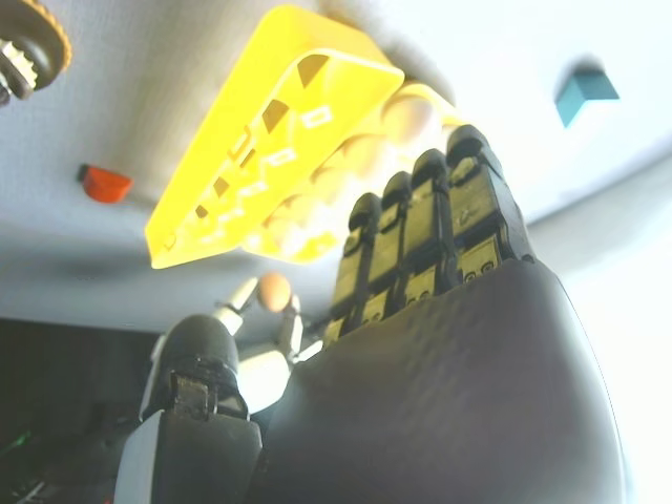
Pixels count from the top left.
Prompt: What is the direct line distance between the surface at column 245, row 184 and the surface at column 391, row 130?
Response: I get 4.5 in.

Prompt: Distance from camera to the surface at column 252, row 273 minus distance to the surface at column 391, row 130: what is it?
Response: Around 10.2 in deeper.

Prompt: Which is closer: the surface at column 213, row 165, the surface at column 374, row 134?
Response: The surface at column 213, row 165 is the nearer one.

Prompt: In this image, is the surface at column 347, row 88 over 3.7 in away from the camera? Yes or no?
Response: Yes.

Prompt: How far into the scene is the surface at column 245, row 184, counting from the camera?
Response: About 10.1 in from the camera.

